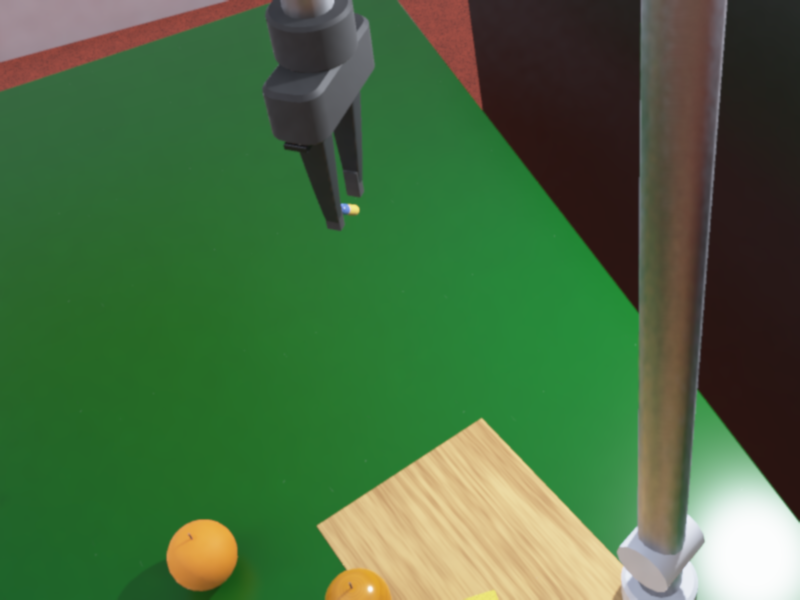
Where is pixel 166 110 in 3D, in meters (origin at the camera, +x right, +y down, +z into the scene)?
(-0.432, -0.350, 1.733)

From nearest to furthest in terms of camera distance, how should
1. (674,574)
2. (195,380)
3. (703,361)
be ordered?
(674,574) → (195,380) → (703,361)

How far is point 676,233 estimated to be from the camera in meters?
0.563

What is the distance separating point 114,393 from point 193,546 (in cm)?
34.3

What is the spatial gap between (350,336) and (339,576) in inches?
15.07

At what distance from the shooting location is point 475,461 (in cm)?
107.7

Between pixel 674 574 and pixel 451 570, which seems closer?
pixel 674 574

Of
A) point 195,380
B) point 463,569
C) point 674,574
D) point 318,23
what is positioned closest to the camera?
point 318,23

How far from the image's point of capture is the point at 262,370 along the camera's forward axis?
4.053ft

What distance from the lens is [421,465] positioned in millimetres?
1086

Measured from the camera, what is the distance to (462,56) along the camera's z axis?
122.46 inches

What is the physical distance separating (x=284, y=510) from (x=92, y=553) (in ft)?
0.749

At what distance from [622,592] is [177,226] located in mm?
897

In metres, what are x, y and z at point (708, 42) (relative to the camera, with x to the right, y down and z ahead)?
(0.156, -0.130, 0.474)

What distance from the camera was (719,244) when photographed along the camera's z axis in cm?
136.0

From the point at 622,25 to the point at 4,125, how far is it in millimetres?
1164

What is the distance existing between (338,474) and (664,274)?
604 mm

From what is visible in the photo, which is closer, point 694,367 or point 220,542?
point 694,367

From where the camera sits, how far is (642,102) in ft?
1.696

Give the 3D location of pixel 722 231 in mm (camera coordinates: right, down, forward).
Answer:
(460, -98, 1336)

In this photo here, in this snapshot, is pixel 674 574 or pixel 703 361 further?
pixel 703 361

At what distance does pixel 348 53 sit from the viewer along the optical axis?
0.762 m

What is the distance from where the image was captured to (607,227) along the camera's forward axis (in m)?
1.777
